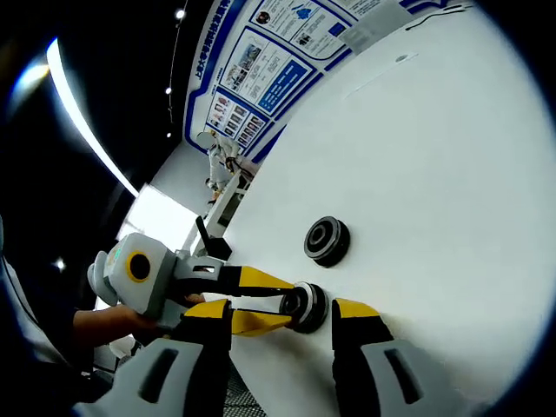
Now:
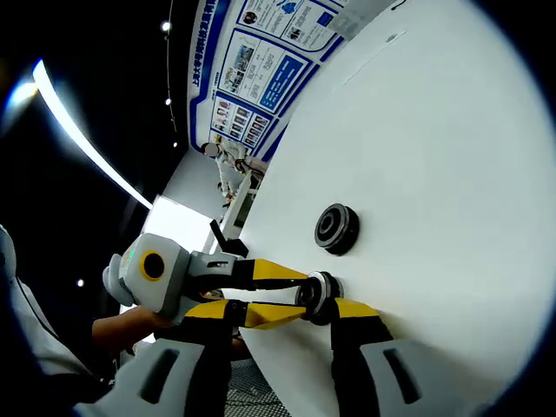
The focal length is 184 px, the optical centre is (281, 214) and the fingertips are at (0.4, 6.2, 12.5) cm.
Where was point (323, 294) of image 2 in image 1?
[309, 304]
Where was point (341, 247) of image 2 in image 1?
[331, 259]
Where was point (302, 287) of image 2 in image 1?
[287, 296]
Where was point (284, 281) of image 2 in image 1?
[270, 289]
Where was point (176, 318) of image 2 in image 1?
[160, 320]
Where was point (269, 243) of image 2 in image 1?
[255, 248]
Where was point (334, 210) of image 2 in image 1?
[325, 223]
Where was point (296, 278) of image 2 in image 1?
[282, 287]
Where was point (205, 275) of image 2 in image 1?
[190, 279]
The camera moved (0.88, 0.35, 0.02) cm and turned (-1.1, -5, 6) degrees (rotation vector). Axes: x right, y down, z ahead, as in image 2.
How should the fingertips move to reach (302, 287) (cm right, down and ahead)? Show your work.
Same point in image 1: (287, 296)
Lens distortion: small
Corrected for the turn = (287, 296) rotated by (1.1, 5, -6) degrees = (311, 291)
Parallax in x = 311 − 302 = 9 px, too small to triangulate
Depth by eye ≈ 14.5 cm
Right of the camera ≈ 1.8 cm
Down from the camera ≈ 6.0 cm
From the fingertips = (right, down, depth) − fingertips = (1.8, 6.0, 14.5) − (0.4, 6.2, 12.5) = (1.4, -0.2, 2.0) cm
Between the fingers? no
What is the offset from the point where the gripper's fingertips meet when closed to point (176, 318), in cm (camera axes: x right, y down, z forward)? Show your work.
Same point in image 1: (160, 320)
Lens distortion: too large to triangulate
Depth by eye ≈ 13.3 cm
Right of the camera ≈ -9.9 cm
Down from the camera ≈ 9.8 cm
From the fingertips = (right, down, depth) − fingertips = (-9.9, 9.8, 13.3) − (0.4, 6.2, 12.5) = (-10.3, 3.6, 0.8) cm
Between the fingers? no
